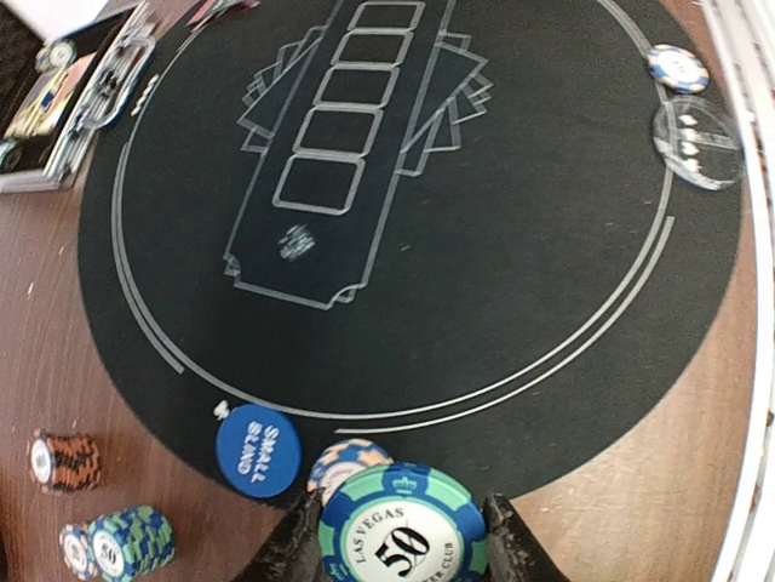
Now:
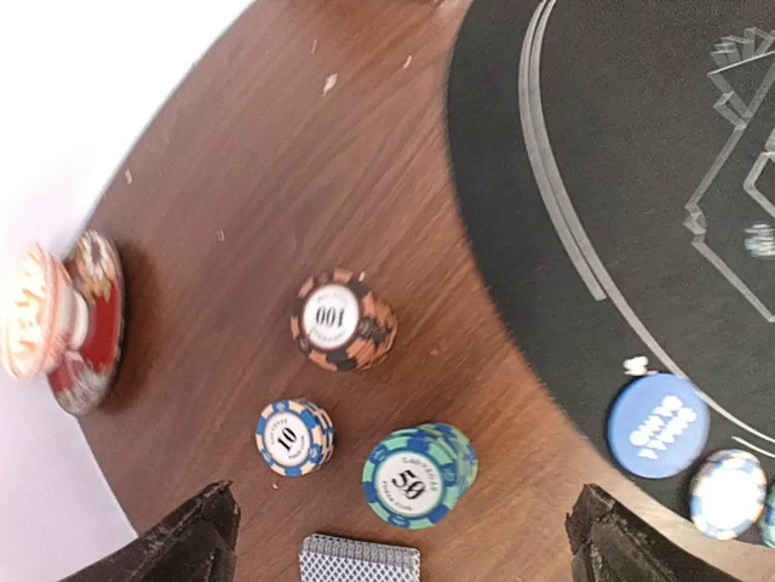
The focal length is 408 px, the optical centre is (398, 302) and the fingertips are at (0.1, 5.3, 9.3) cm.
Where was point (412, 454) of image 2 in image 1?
[100, 532]
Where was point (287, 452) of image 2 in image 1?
[79, 562]
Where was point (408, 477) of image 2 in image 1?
[106, 548]
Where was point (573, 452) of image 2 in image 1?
[215, 495]
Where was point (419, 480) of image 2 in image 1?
[110, 548]
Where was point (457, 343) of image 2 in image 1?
[126, 446]
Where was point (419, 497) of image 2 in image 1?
[116, 560]
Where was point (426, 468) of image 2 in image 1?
[109, 538]
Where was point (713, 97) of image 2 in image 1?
[242, 139]
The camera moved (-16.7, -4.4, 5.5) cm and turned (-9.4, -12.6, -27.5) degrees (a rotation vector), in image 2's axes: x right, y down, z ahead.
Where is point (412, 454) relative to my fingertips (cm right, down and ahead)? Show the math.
In image 1: (100, 532)
Lens distortion: too large to triangulate
Estimated depth ≈ 15.5 cm
Right of the camera ≈ 0.6 cm
Down from the camera ≈ 6.0 cm
From the fingertips = (right, down, depth) - fingertips = (0.6, 6.0, 15.5) - (0.1, 5.3, 9.3) = (0.5, 0.7, 6.2) cm
Between the fingers? no
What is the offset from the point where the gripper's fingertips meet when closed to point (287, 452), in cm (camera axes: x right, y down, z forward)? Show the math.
In image 1: (79, 562)
Lens distortion: too large to triangulate
Estimated depth ≈ 19.5 cm
Right of the camera ≈ -5.7 cm
Down from the camera ≈ 7.7 cm
From the fingertips = (right, down, depth) - fingertips = (-5.7, 7.7, 19.5) - (0.1, 5.3, 9.3) = (-5.8, 2.4, 10.2) cm
Between the fingers? no
